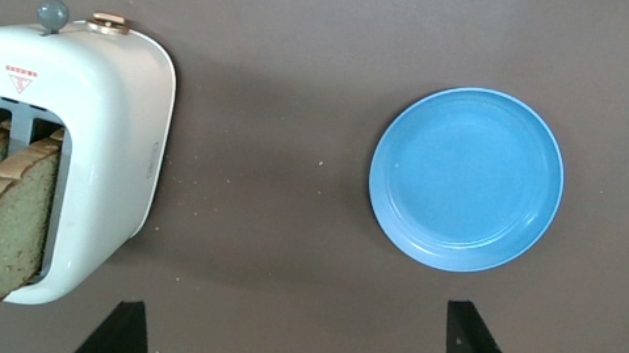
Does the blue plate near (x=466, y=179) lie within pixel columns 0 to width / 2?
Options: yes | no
no
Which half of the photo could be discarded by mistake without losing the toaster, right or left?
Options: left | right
right
